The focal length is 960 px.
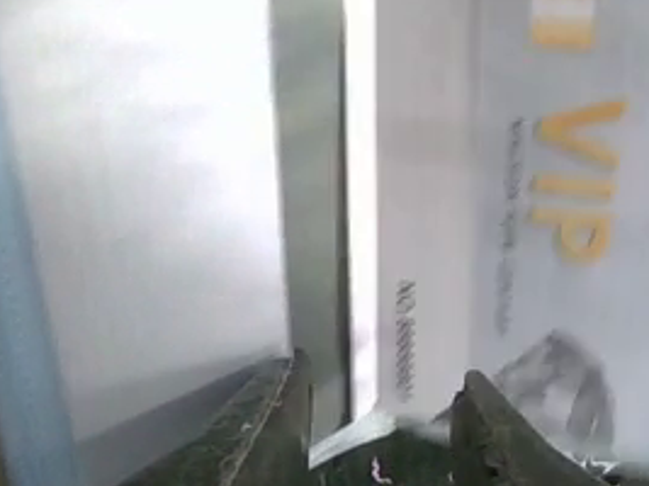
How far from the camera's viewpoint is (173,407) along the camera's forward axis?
14.0 cm

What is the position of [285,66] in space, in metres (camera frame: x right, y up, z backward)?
(-0.005, 0.023, -0.126)

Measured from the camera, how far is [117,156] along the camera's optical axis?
120 mm

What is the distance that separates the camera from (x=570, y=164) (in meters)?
0.135

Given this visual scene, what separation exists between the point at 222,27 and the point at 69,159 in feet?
0.081

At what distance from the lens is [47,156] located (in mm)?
117

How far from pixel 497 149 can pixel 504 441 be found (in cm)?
4.9

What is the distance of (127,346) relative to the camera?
0.132 metres

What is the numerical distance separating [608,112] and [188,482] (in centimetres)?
7.6

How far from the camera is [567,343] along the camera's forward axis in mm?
149

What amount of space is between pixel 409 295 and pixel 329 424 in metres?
0.026

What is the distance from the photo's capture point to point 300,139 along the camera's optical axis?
0.432 feet

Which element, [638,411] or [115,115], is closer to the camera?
[115,115]

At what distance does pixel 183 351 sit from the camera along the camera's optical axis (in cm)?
13.7

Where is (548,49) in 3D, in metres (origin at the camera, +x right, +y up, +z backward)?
(0.031, 0.026, -0.129)

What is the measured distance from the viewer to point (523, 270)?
0.146 meters

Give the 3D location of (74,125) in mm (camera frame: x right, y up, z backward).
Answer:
(-30, 14, -116)

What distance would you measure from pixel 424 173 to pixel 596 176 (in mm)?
25

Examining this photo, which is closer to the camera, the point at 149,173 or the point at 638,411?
the point at 149,173
